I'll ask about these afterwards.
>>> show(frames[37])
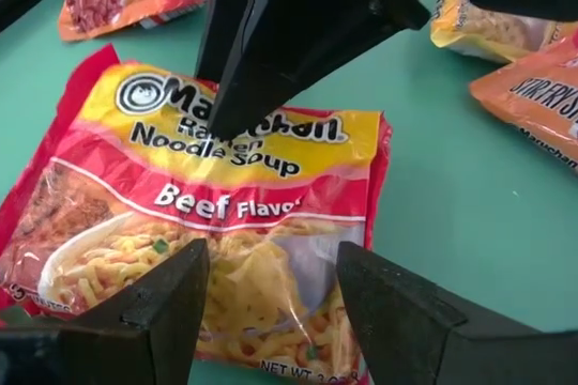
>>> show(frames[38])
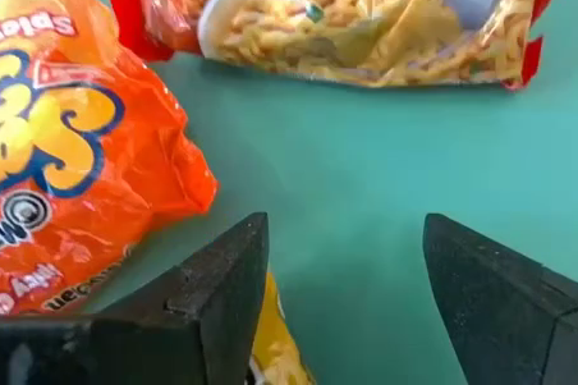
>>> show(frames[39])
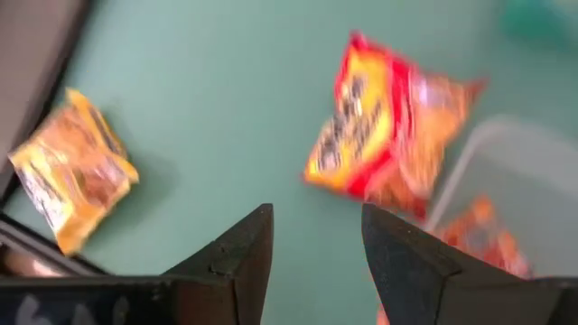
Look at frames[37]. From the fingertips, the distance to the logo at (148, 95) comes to 0.075 metres.
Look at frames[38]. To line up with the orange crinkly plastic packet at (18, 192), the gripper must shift left.
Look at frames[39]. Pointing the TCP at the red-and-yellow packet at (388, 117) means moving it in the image up.
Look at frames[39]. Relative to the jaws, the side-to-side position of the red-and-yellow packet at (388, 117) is 0.068 metres to the right.
